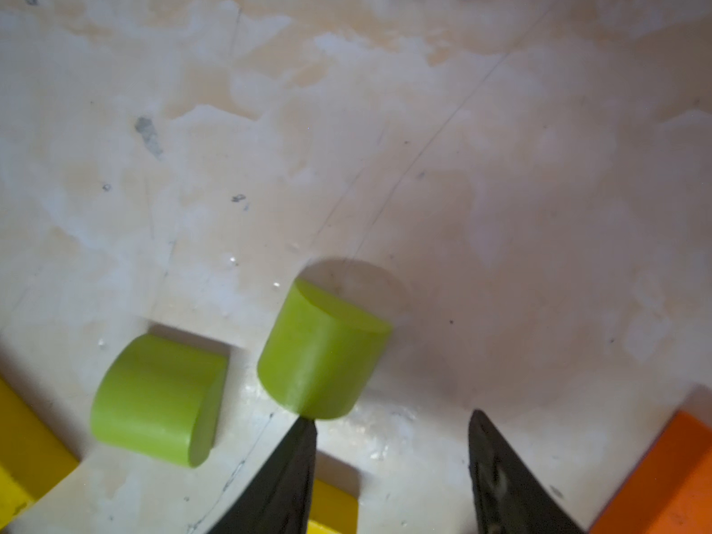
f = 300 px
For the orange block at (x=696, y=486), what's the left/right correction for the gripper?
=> Relative to the jaws, the side-to-side position of the orange block at (x=696, y=486) is 4.1 in to the right.
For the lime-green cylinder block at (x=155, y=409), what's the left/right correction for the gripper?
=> Relative to the jaws, the side-to-side position of the lime-green cylinder block at (x=155, y=409) is 2.7 in to the left.
